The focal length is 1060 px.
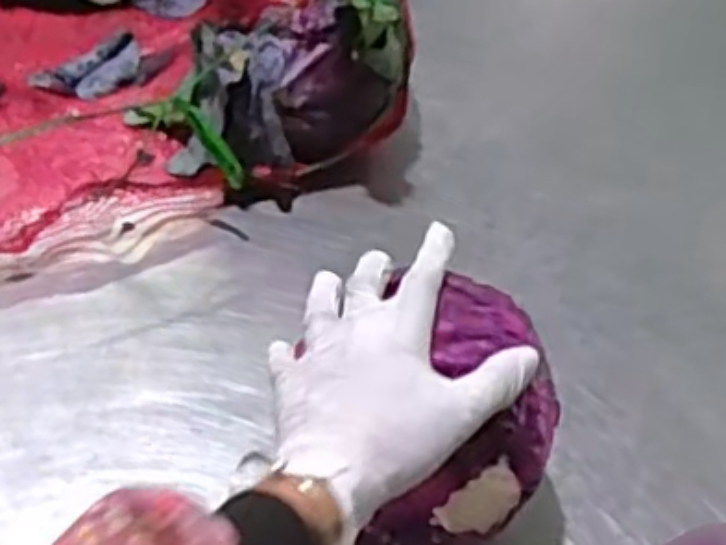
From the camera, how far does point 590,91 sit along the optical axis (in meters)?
0.976

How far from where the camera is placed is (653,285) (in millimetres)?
783

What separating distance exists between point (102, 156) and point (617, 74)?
1.603ft

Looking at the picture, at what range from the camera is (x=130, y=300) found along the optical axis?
28.56 inches

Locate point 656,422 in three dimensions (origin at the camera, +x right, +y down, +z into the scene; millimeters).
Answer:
(183, 92, 690)

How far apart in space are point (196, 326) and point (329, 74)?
21.5 cm

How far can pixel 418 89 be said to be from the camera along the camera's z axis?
0.926 metres

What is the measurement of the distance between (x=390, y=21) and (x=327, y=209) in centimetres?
15.0

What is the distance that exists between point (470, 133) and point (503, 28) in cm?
17.5

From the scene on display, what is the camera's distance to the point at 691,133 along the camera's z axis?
3.135 ft

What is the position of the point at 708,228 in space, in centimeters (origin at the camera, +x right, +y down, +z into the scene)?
(27.0, -3.8, 85.2)

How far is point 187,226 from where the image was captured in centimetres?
78.9

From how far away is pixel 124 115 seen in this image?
2.732ft

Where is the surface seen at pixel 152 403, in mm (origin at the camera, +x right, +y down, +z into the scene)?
(-134, 81, 666)

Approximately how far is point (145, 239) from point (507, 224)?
0.273 metres

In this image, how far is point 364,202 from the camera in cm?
81.5

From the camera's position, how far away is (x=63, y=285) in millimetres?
739
